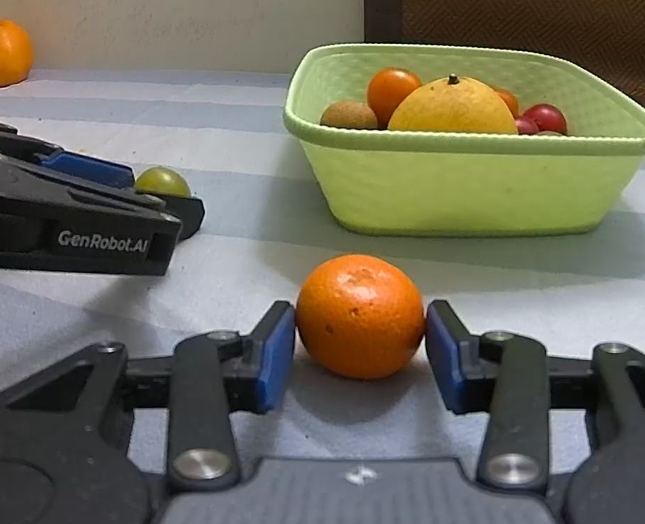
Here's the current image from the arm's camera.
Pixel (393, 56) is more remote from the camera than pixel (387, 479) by 27.6 cm.
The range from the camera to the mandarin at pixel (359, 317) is 13.6 cm.
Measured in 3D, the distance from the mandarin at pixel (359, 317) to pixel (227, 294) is 10.6 cm.
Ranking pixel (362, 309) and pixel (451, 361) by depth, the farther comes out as pixel (362, 309).
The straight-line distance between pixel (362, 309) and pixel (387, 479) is 7.9 cm.
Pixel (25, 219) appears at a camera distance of 11.9 cm.
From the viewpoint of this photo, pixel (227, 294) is 22.9 cm away.
